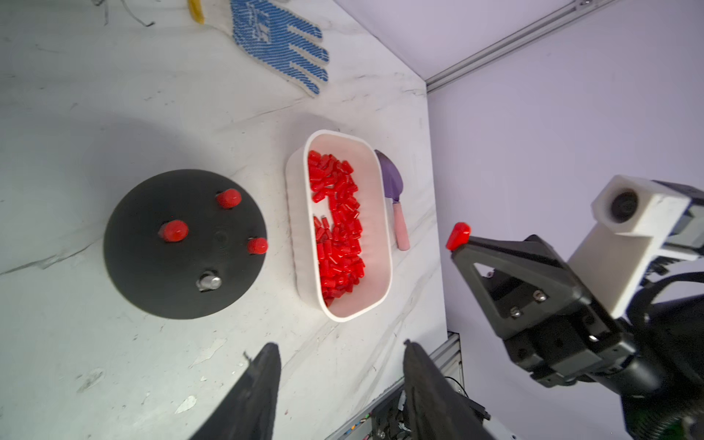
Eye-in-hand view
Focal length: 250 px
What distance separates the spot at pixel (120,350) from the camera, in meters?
0.220
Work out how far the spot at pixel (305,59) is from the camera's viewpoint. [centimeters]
40.6
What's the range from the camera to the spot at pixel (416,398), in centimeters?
8.2
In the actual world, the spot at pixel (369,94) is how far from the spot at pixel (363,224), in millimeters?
278
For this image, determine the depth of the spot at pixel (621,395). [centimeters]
21.2
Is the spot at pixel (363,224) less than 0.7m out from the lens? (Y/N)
Y
